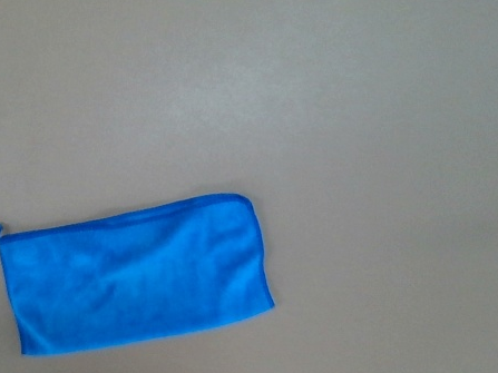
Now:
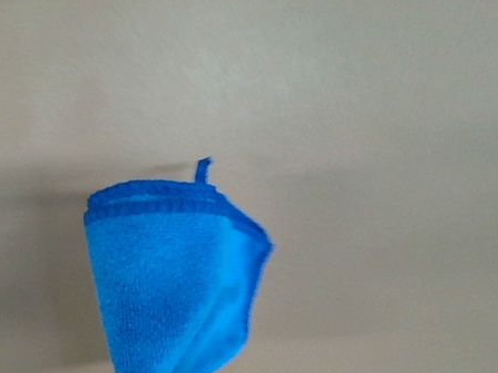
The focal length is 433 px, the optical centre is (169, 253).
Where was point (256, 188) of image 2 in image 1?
[165, 191]
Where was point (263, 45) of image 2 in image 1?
[152, 87]
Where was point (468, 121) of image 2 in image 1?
[324, 122]
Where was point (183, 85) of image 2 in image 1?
[99, 123]
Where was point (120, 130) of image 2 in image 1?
[60, 160]
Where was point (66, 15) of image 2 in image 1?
[13, 86]
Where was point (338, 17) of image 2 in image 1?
[204, 60]
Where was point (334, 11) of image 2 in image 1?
[201, 56]
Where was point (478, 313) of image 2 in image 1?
[370, 274]
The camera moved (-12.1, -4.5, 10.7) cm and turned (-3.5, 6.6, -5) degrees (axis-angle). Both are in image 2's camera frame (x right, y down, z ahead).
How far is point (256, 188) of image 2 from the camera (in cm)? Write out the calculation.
Same point in image 1: (165, 191)
Lens distortion: small
Without the rotation = (165, 191) rotated by (3.5, -6.6, 5) degrees = (121, 161)
Disparity in x = 121 - 256 = -135 px
Pixels from centre = 121 - 169 = -48 px
Depth = (focal length · move right - pixels from centre · move ahead) / disparity = (433 · (-12.1) - (-48) · 10.7) / (-135) = (-5239.3 - (-513.6)) / (-135) = -4725.7 / (-135) = 35.0 cm
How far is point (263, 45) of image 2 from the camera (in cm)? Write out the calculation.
Same point in image 1: (152, 87)
Lens distortion: small
Without the rotation = (152, 87) rotated by (3.5, -6.6, 5) degrees = (117, 51)
Disparity in x = 117 - 263 = -146 px
Pixels from centre = 117 - 169 = -52 px
Depth = (focal length · move right - pixels from centre · move ahead) / disparity = (433 · (-12.1) - (-52) · 10.7) / (-146) = (-5239.3 - (-556.4)) / (-146) = -4682.9 / (-146) = 32.1 cm
